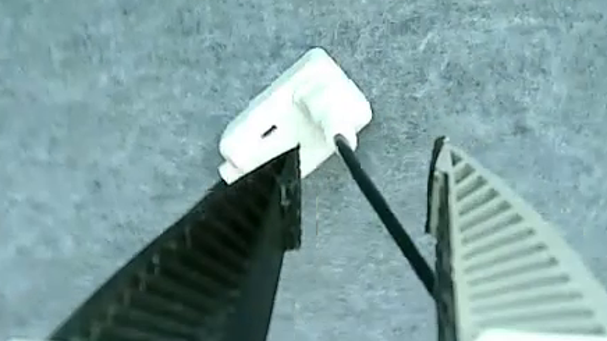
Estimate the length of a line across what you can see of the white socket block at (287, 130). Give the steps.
True size ≈ 3.2 cm
Endpoints: (257, 96), (318, 165)
Size in pixels = √((318 − 257)² + (165 − 96)²) = 92 px
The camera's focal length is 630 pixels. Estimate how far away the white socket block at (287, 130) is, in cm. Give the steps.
Distance = focal length × true size / size in pixels = 630 × 3.2 / 92 = 21.9 cm
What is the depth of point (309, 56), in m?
0.219
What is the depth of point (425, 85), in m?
0.227
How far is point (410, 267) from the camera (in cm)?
24.6
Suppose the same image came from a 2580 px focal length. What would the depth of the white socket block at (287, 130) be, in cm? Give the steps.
Distance = focal length × true size / size in pixels = 2580 × 3.2 / 92 = 89.7 cm
